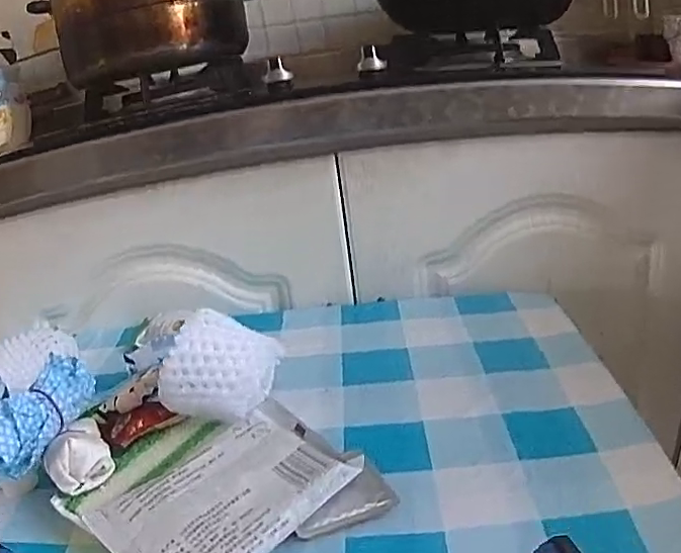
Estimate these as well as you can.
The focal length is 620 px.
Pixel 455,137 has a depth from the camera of 23.2 in.
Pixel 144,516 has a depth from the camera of 12.2 in.
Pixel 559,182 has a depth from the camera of 23.9 in.
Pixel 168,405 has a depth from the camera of 15.6 in.
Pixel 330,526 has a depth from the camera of 13.0 in.
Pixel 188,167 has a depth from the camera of 22.8 in.
